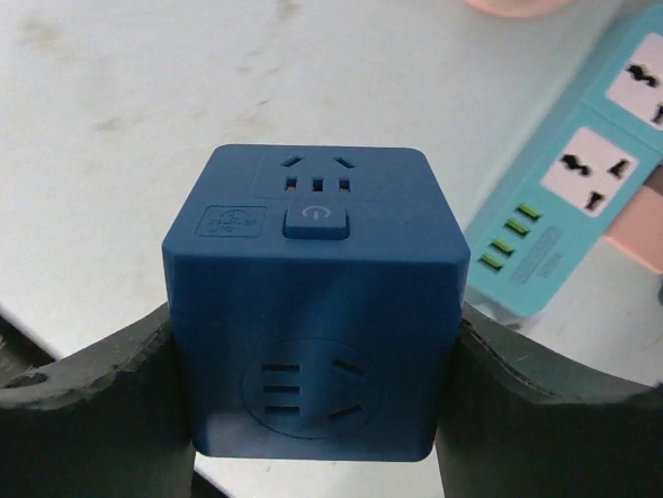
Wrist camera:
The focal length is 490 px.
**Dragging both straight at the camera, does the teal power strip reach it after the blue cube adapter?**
Yes.

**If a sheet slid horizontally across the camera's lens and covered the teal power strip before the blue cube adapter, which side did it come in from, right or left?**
Right.

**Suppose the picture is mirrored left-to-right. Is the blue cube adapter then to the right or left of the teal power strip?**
Right.

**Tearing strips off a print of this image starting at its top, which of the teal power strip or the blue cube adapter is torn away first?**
The teal power strip.

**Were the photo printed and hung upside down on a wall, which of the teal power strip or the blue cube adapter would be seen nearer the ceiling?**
The blue cube adapter.

